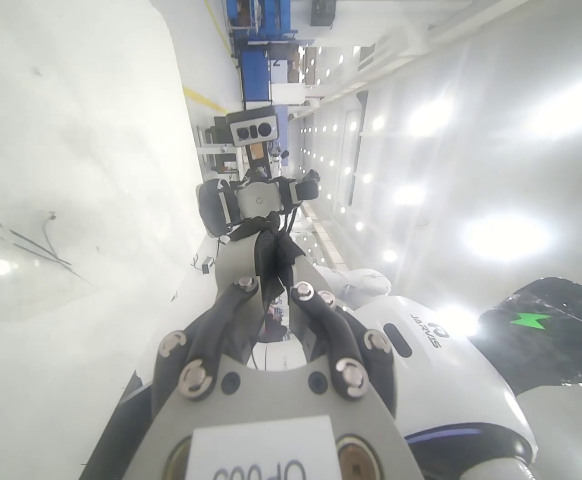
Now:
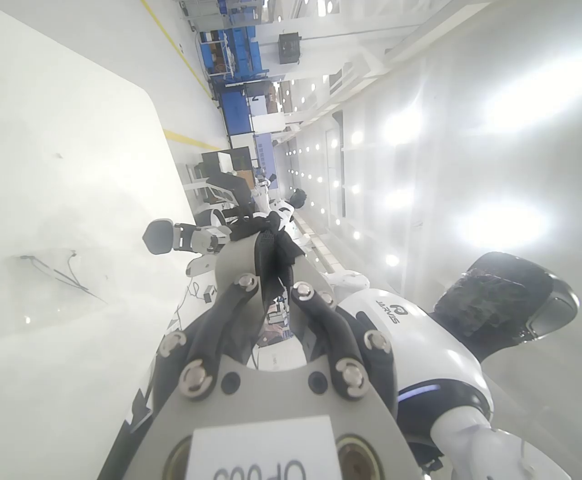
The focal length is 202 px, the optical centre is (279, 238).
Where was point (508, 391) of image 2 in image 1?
hidden
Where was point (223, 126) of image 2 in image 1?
[240, 89]
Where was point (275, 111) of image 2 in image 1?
[296, 81]
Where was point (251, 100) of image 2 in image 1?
[272, 64]
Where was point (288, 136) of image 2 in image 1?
[306, 111]
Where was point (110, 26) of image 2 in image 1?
out of view
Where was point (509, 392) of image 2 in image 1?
hidden
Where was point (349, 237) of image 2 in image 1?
[351, 227]
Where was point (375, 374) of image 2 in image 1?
on the gripper
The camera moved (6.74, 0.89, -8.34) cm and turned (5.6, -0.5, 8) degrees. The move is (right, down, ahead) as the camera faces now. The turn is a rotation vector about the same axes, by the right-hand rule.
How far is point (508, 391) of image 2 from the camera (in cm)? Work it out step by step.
Match in image 1: hidden, so can't triangulate
Estimated depth ≈ 272.9 cm
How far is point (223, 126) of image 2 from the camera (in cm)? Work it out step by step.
Match in image 1: (240, 89)
Lens distortion: small
Corrected for the turn = (240, 89) rotated by (-5.6, 0.5, -8) degrees = (226, 124)
Shift in x = 226 - 223 = 3 px, too small to triangulate
Estimated depth ≈ 593.7 cm
